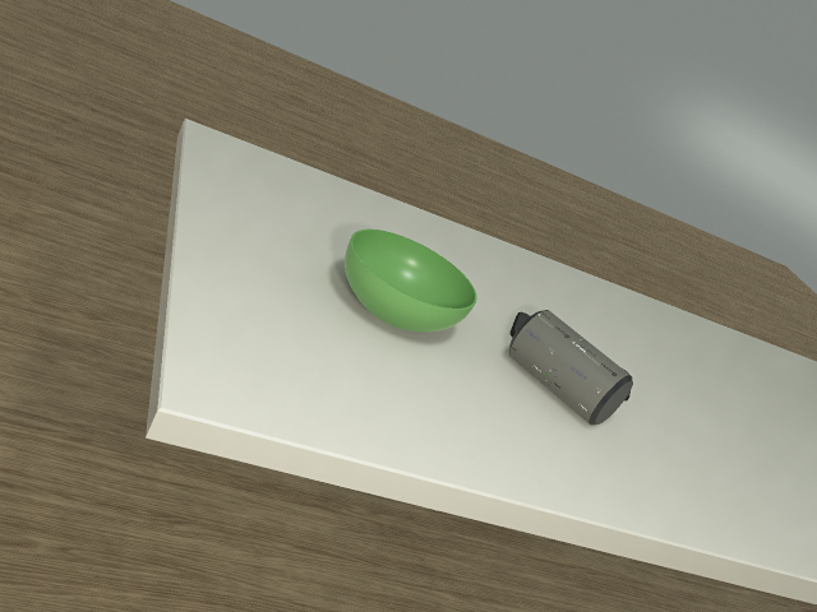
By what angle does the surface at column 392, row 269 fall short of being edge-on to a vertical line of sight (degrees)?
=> 42
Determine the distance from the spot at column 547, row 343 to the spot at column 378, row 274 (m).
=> 0.196
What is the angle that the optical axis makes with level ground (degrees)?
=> 24
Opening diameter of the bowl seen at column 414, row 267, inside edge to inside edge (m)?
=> 0.140
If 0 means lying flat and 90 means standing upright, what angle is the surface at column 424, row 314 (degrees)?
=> 80
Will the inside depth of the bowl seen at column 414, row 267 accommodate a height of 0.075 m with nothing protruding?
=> No
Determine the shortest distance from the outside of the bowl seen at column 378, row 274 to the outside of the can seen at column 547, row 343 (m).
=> 0.058
